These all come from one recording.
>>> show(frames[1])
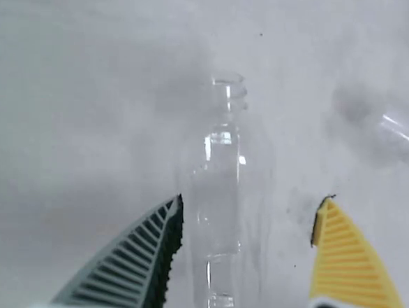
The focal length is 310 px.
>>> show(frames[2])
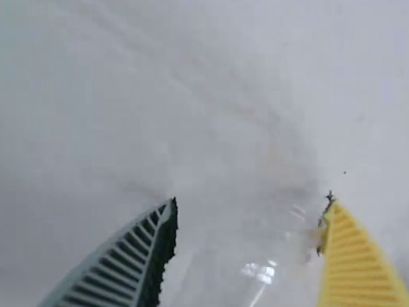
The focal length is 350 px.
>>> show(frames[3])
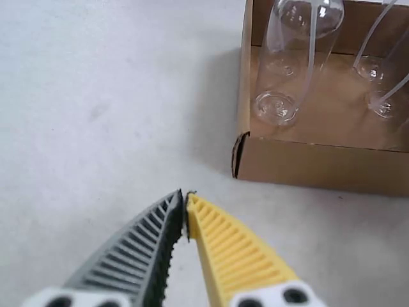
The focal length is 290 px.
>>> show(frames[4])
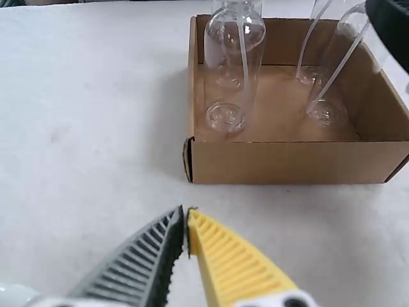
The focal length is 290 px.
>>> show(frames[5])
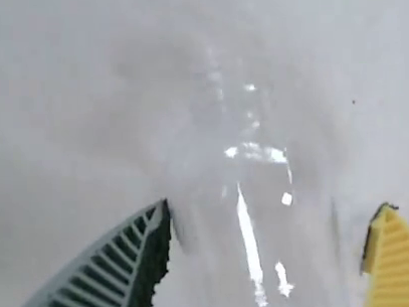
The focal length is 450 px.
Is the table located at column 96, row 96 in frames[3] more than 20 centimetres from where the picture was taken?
Yep
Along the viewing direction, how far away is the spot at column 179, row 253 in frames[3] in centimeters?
17.7 centimetres
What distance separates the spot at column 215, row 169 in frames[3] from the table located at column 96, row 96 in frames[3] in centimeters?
13.1 centimetres
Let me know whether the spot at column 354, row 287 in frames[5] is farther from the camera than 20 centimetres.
Nope
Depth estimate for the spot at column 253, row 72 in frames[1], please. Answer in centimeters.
13.2 centimetres
